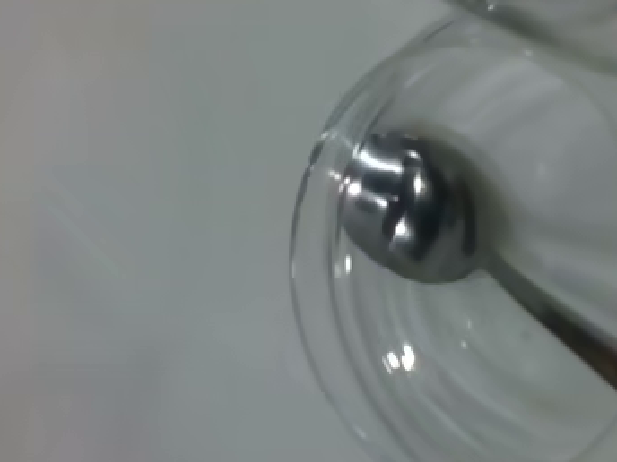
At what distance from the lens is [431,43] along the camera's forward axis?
20.4 cm

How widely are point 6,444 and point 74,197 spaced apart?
0.080m

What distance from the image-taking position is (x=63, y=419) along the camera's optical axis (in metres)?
0.296

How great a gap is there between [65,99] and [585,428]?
6.49 inches

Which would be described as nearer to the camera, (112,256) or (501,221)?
(501,221)

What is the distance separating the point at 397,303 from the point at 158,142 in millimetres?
80

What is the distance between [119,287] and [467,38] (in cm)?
11.9

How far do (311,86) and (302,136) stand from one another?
0.035ft

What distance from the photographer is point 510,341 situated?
19.5cm

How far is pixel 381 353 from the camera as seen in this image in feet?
0.710

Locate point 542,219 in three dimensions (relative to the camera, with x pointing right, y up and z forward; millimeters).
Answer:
(41, 2, 189)

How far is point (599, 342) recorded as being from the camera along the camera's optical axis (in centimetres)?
18.2

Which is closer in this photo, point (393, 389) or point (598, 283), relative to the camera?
point (598, 283)

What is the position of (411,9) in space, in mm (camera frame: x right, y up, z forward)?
(20, 42, 207)

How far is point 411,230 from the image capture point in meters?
0.195

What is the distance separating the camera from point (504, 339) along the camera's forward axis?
0.195 meters

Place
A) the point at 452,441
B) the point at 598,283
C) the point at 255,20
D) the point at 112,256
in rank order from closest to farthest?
the point at 598,283 < the point at 452,441 < the point at 255,20 < the point at 112,256

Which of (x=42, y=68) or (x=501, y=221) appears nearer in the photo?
(x=501, y=221)

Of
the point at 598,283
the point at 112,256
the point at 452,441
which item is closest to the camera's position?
the point at 598,283

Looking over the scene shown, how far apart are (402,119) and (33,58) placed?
0.419 feet

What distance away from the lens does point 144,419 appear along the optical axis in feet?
0.890

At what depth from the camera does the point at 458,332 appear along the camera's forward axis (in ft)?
0.665

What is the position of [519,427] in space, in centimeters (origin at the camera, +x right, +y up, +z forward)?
(3.8, -3.6, 19.4)
